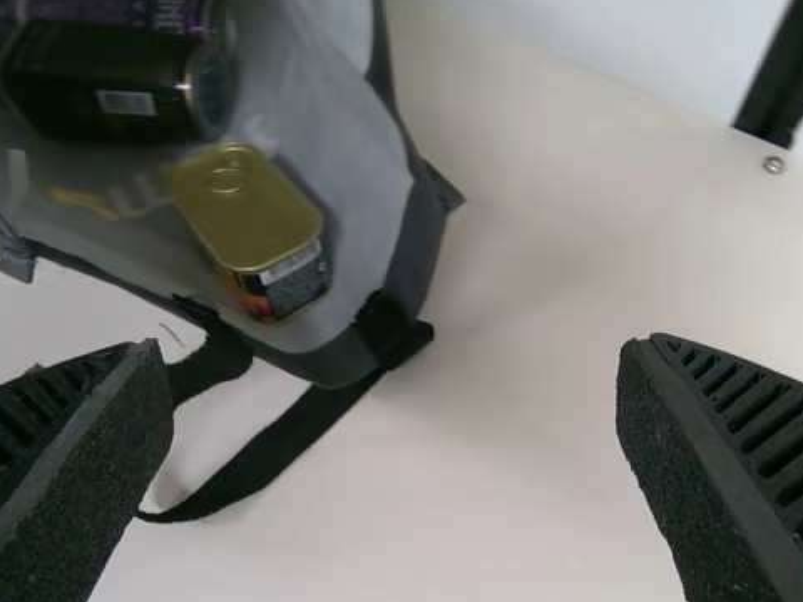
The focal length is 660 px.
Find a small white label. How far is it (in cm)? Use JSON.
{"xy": [126, 102], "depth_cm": 39.0}
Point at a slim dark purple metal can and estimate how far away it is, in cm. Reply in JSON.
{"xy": [97, 9], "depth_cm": 40.5}
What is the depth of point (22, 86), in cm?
39.4
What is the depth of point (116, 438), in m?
0.095
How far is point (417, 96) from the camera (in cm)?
45.8
